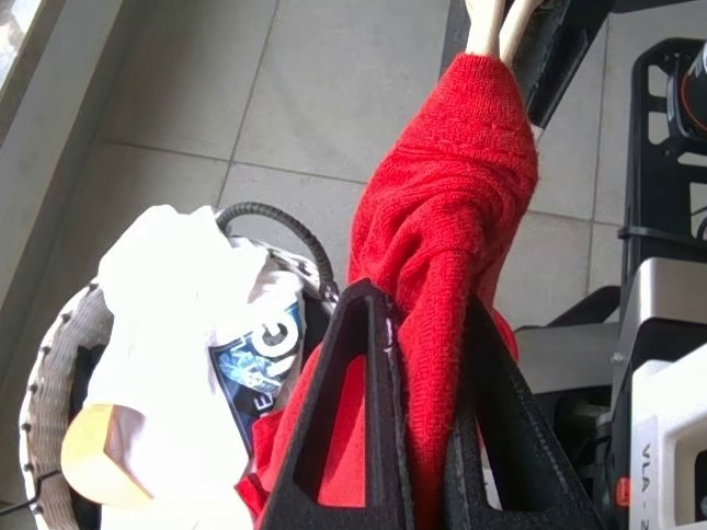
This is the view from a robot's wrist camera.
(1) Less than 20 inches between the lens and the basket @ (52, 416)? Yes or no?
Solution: No.
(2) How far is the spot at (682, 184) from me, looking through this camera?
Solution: 23.7 inches.
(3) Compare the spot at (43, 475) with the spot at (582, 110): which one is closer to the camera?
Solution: The spot at (43, 475).
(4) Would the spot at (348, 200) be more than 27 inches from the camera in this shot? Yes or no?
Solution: Yes.
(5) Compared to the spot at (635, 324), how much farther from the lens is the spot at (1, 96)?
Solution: 17.7 inches.
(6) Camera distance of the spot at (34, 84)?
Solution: 42.4 inches.
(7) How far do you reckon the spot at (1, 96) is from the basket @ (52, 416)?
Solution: 20.5 inches.
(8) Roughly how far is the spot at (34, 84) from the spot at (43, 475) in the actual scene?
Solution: 25.2 inches.
